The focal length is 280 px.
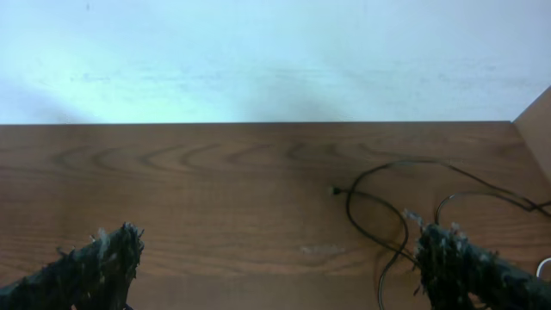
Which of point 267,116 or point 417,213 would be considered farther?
point 267,116

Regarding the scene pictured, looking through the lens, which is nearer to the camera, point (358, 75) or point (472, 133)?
point (358, 75)

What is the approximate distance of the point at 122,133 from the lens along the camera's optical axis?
0.675 m

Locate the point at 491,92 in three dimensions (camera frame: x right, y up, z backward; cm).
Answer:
(48.2, 13.5, -61.0)

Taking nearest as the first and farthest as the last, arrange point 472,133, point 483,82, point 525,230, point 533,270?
point 533,270 → point 525,230 → point 483,82 → point 472,133

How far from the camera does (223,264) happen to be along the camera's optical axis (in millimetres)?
504

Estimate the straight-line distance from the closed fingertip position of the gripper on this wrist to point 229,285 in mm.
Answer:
442

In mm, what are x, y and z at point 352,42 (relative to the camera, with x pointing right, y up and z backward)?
(146, 203, -509)

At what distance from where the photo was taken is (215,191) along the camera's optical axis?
58.5 centimetres

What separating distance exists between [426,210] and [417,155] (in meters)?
0.135

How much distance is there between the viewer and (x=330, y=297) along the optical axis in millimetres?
473

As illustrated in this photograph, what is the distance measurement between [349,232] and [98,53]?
0.588 metres

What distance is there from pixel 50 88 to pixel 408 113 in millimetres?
806

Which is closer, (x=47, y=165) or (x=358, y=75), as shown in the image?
(x=358, y=75)

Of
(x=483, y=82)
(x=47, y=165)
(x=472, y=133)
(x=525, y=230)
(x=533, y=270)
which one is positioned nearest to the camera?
(x=533, y=270)

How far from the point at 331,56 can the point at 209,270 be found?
457 millimetres

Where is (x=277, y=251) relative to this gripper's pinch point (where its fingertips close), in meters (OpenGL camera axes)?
(0.009, -0.147, -0.421)

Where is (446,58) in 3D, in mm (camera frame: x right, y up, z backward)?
(337, 184, -538)

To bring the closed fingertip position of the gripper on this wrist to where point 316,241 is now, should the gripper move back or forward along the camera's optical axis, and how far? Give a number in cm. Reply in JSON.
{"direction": "forward", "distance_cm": 43.1}

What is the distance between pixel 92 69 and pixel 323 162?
51.5 centimetres

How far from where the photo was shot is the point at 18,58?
0.536 metres

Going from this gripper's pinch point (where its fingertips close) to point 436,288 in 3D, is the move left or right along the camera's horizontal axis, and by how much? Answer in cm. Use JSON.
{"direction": "right", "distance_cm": 5.1}

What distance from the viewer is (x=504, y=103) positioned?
0.638m

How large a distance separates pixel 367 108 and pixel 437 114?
0.591 ft

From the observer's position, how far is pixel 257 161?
0.628 meters

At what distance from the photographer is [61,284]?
2.46 inches

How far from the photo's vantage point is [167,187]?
23.33 inches
